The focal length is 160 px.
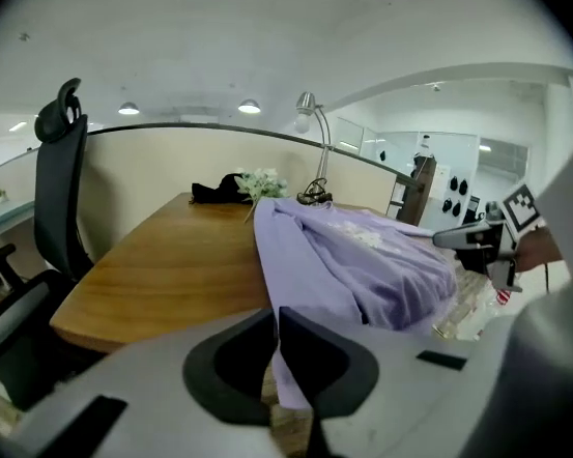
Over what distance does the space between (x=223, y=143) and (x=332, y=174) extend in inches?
20.17

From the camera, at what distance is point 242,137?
543mm

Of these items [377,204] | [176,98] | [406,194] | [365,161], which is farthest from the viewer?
[176,98]

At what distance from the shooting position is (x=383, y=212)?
96.9cm

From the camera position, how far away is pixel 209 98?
334.3 cm

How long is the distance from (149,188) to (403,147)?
173.62 inches

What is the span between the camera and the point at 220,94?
3236 mm

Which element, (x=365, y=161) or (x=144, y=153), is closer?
(x=144, y=153)

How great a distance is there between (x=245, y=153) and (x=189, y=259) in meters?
0.515

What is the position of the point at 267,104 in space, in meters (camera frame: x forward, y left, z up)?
(3.677, 0.463, 3.512)

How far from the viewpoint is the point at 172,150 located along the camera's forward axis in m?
0.464

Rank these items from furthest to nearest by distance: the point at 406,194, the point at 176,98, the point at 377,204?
the point at 176,98, the point at 406,194, the point at 377,204

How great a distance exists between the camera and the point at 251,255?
0.726 feet

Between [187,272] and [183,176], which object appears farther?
[183,176]

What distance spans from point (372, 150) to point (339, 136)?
3.565 ft

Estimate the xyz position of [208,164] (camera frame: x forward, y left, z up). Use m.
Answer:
(0.533, 0.296, 0.253)

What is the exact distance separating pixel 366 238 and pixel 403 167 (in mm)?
3902

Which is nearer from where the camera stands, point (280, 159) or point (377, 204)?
point (280, 159)

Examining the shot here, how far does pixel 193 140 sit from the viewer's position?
481 mm

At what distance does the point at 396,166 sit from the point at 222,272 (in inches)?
168.99

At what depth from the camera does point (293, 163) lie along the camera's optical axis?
0.652m

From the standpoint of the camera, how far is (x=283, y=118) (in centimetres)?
396.4

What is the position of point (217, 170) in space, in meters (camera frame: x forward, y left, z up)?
(0.553, 0.268, 0.232)
